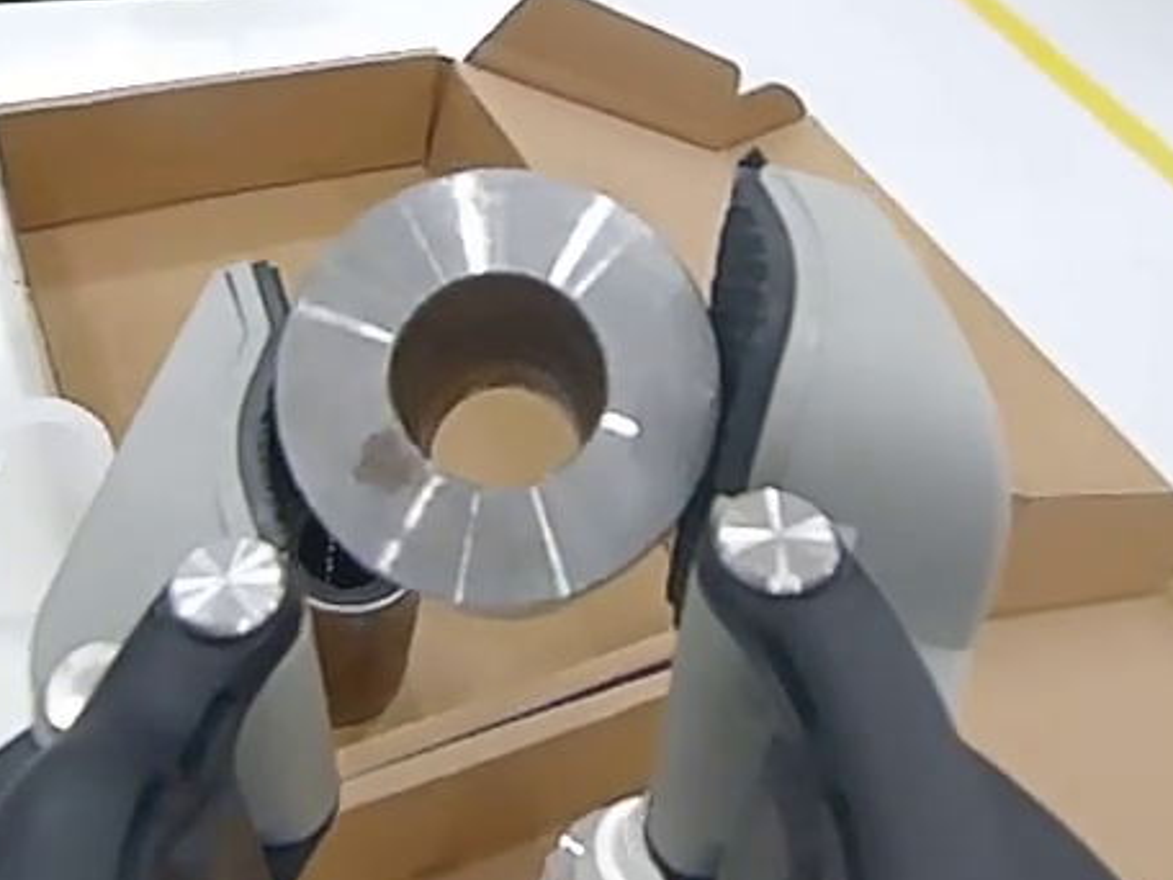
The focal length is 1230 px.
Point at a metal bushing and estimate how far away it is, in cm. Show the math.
Location: (477, 279)
Edges: (294, 310), (701, 469)
Size in the image = sqrt((701 - 294)^2 + (469 - 310)^2) = 437 px
Real size: about 3.9 cm
Distance from the camera = focal length * real size / size in the image = 1230 * 3.9 / 437 = 11.0 cm
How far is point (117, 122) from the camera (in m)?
0.54
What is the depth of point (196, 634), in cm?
8.7
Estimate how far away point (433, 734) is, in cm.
34.6
